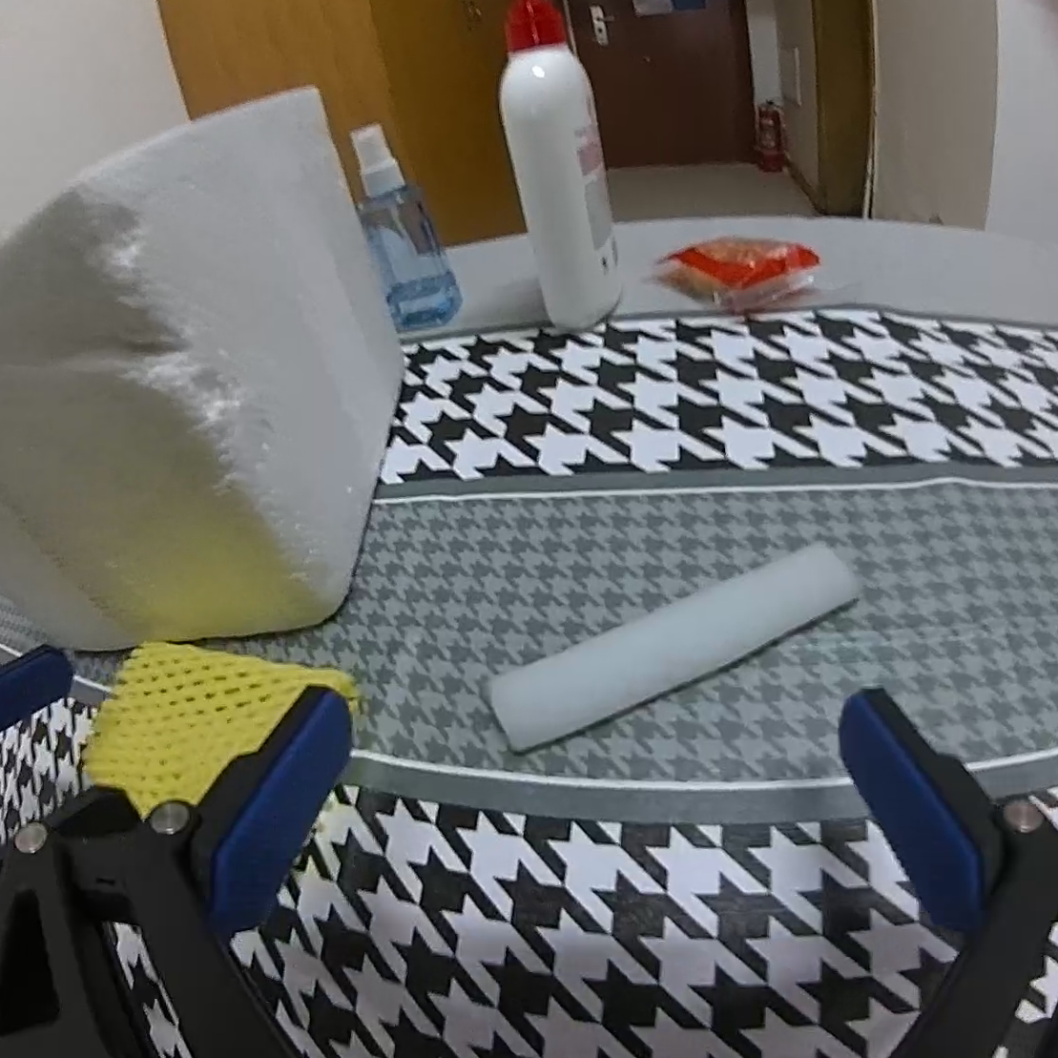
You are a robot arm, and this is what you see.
width of the white foam tube in scene: 2.1 cm.
point-to-point distance the foam box at <145, 418>–the white foam tube at <543, 701>: 12.9 cm.
depth reading for the white foam tube: 14.8 cm.
the foam box depth from viewpoint: 11.5 cm.
